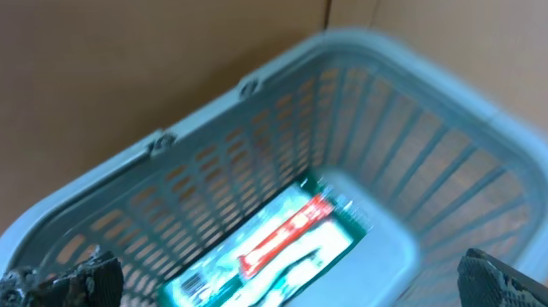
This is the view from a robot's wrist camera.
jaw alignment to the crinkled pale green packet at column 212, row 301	104 millimetres to the left, 292 millimetres down.
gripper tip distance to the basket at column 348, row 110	361 millimetres.
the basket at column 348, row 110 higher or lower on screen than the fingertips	Higher.
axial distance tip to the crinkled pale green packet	227 millimetres.
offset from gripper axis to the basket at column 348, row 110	75 millimetres to the right, 69 millimetres down.
